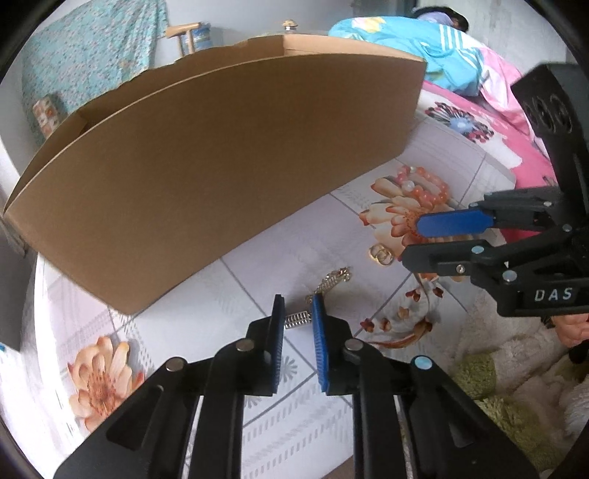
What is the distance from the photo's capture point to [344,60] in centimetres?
8.7

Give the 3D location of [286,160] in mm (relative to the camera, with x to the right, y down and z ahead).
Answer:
(-4, -50, 124)

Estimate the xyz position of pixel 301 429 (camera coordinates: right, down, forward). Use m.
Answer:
(0.004, 0.097, 0.093)

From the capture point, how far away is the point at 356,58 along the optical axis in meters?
0.089

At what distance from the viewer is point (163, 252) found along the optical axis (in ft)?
0.366

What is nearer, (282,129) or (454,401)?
(454,401)

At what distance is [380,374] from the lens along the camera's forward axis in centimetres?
7.0

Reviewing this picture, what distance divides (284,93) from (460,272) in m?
0.123

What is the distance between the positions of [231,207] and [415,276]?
0.128 m

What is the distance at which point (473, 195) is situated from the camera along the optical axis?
0.183 m

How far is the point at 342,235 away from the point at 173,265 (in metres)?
0.116

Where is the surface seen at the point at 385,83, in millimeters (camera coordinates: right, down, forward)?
(64, -115, 119)

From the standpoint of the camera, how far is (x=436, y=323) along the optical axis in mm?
122

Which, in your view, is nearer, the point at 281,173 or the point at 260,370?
the point at 260,370

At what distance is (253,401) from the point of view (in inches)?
4.04

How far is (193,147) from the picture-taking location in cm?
8.2

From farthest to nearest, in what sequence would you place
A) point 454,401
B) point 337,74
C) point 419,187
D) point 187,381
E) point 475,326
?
point 419,187 > point 475,326 > point 337,74 > point 187,381 > point 454,401

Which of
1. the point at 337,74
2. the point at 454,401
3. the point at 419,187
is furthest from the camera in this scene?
the point at 419,187

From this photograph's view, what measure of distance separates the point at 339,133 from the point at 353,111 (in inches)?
0.73

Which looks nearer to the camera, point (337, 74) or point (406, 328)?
point (337, 74)

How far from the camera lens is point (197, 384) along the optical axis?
7.2cm

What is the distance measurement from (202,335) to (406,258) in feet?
0.447

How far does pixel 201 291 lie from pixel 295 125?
11.5 cm
